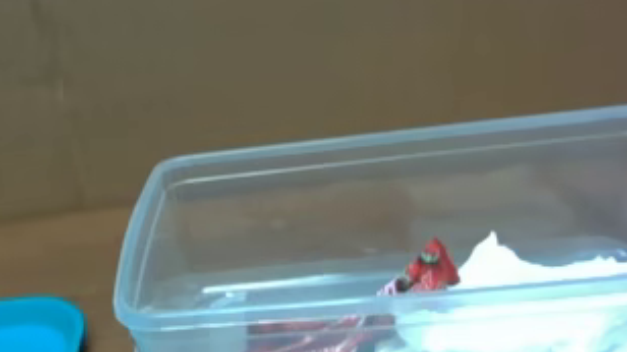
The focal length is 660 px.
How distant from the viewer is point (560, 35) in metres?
0.61

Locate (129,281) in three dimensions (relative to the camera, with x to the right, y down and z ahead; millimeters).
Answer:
(-85, 49, 295)

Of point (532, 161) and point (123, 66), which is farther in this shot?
point (123, 66)

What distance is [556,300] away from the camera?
0.927ft

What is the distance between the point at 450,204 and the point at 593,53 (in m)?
0.25

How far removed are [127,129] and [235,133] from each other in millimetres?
99

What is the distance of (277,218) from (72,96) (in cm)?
25.0

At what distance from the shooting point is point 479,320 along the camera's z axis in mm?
288

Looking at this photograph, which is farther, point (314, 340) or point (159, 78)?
point (159, 78)

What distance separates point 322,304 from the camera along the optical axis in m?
0.27

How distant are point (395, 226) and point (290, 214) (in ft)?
0.24

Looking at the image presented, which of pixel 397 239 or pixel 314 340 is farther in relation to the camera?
pixel 397 239

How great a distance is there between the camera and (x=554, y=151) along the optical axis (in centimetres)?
44.7

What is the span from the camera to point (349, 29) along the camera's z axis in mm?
585

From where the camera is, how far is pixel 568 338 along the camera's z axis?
0.31 m

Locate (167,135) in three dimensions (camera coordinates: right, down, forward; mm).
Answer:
(-135, -38, 601)

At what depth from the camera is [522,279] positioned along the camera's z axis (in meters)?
0.44
